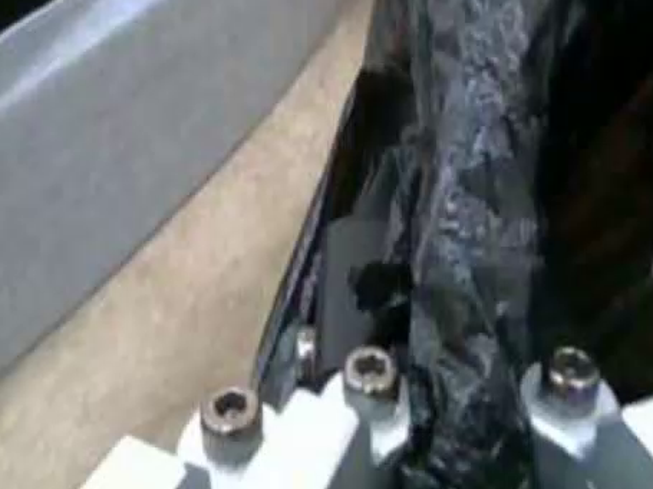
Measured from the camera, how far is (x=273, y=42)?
0.66 meters

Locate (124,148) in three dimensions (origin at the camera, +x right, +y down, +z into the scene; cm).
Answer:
(-15.6, -5.7, 55.2)

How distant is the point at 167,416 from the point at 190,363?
1.48 inches

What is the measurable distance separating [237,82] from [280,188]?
8.3 centimetres

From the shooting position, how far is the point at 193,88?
585 millimetres

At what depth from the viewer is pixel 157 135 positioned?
576 millimetres

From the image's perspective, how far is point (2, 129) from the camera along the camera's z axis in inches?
18.27

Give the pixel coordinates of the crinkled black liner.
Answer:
[478, 49]

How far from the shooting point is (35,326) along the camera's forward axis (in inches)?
21.91

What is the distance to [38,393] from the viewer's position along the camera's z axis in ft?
1.80

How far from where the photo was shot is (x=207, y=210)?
64.1 cm

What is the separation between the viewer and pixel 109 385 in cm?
55.1

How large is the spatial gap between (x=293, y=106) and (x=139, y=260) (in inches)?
7.78

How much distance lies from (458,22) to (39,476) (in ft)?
1.58

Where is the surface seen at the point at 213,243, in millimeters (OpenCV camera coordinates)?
(-98, -2, 623)
